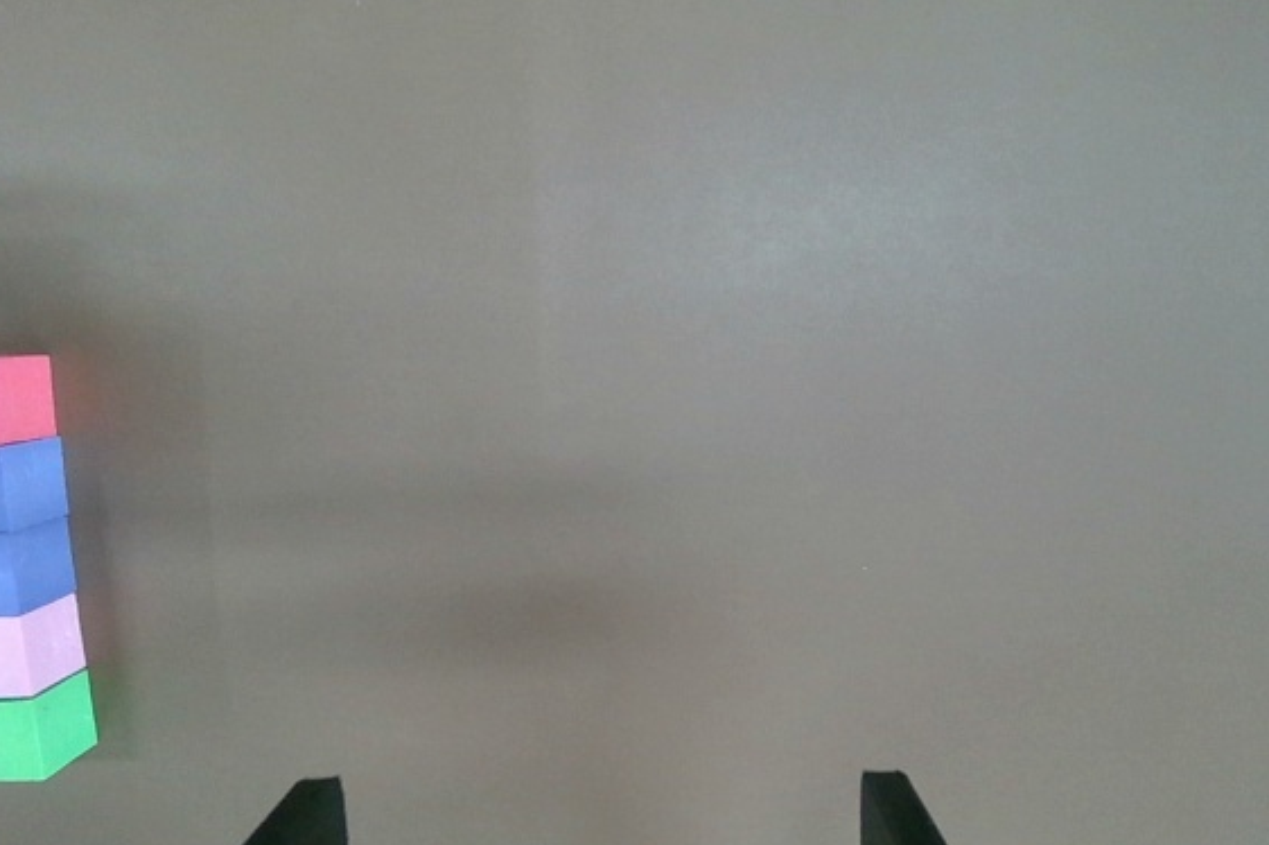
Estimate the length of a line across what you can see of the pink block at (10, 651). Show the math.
Physical span ≈ 5.9 cm
Edge pixels: (4, 616), (18, 696)
Span in pixels = sqrt((18 - 4)^2 + (696 - 616)^2) = 81 px
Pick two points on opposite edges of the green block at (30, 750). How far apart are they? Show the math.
Physical span ≈ 6.2 cm
Edge pixels: (18, 698), (38, 780)
Span in pixels = sqrt((38 - 18)^2 + (780 - 698)^2) = 84 px
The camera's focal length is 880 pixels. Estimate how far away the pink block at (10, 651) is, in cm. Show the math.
Distance = focal length * physical span / span in pixels = 880 * 5.9 / 81 = 64.1 cm
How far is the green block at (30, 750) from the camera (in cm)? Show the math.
Distance = focal length * physical span / span in pixels = 880 * 6.2 / 84 = 65.0 cm
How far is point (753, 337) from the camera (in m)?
0.63
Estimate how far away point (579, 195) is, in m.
0.61
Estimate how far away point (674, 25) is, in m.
0.60
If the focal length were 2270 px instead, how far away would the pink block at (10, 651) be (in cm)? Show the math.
Distance = focal length * physical span / span in pixels = 2270 * 5.9 / 81 = 165.3 cm
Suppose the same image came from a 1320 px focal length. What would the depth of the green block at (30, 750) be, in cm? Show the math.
Distance = focal length * physical span / span in pixels = 1320 * 6.2 / 84 = 97.4 cm
